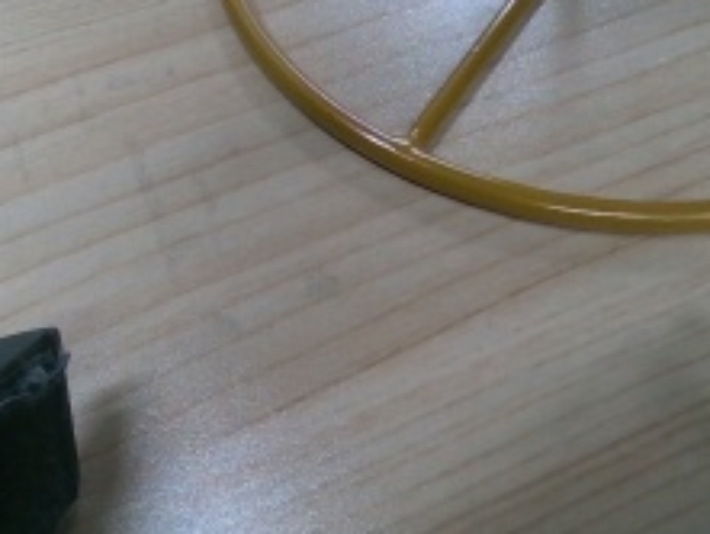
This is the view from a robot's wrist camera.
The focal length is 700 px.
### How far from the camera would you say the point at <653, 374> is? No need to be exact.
about 0.11 m

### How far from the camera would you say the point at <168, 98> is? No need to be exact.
about 0.14 m

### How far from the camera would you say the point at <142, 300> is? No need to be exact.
about 0.12 m

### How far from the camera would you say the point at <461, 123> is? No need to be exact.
about 0.14 m

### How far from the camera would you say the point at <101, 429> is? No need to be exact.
about 0.11 m

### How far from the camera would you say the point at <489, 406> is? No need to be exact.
about 0.11 m

